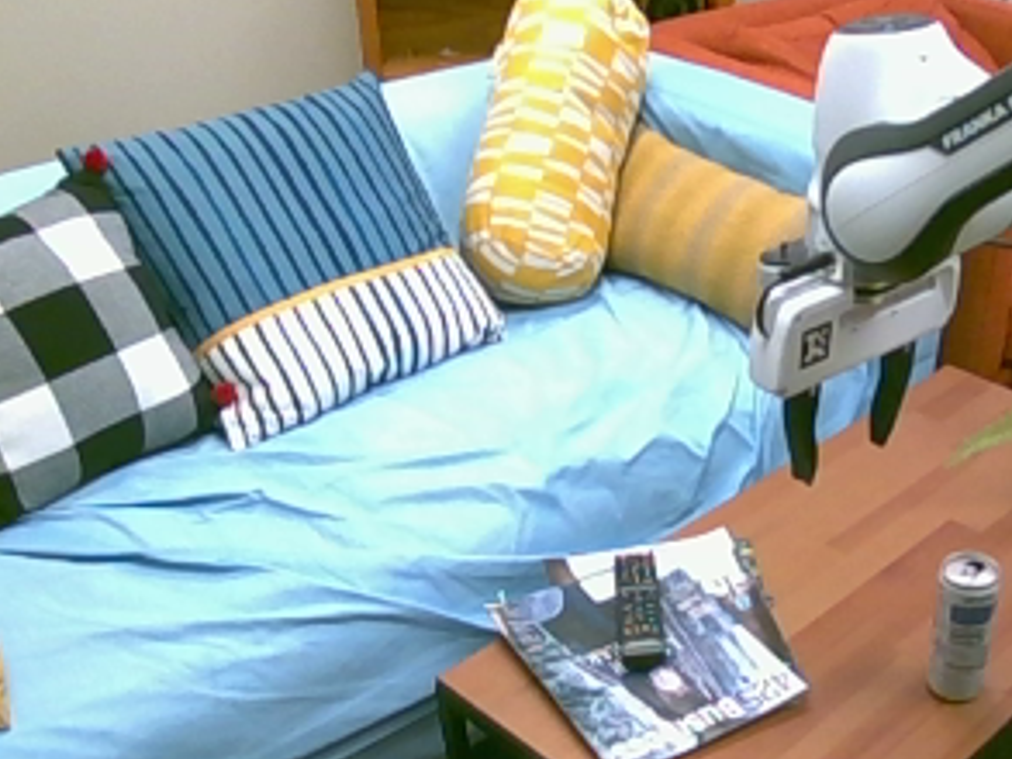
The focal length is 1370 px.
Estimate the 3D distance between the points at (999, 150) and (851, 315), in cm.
25.5
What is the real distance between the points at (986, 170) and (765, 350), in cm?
24.7
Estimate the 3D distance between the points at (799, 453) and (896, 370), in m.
0.105
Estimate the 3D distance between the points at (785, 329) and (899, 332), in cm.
13.2
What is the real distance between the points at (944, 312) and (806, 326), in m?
0.162
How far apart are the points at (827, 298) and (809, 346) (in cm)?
3.7
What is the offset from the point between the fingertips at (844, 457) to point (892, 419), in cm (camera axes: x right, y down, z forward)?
4.0, -3.1, 0.3
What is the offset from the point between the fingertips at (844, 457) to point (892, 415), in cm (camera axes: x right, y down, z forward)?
4.0, -3.4, 0.0
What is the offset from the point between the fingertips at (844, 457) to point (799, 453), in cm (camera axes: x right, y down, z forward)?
-4.0, -0.1, -4.2
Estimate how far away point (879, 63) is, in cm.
89.5
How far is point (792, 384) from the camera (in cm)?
99.9
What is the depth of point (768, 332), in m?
0.978
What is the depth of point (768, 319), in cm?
97.1
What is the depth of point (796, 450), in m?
1.077
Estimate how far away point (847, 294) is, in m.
0.996
